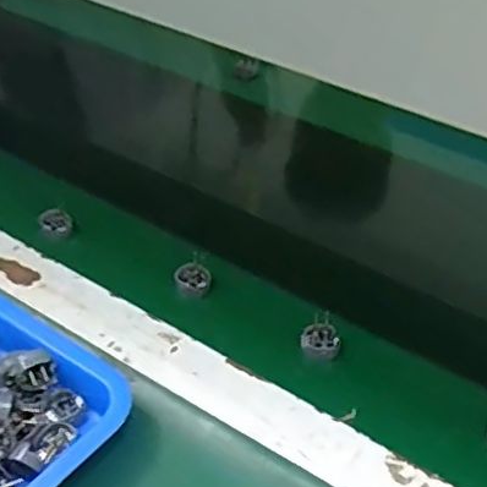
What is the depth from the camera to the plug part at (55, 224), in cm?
63.8
